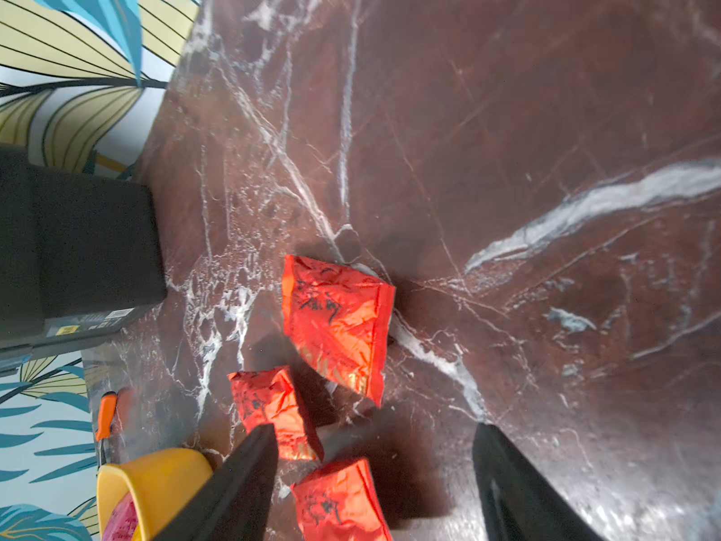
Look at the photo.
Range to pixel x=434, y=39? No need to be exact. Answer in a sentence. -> The camera is 15 centimetres from pixel x=434, y=39.
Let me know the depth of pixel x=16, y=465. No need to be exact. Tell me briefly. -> Roughly 62 centimetres from the viewpoint.
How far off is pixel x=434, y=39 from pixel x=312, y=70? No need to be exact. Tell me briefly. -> Close to 9 centimetres.
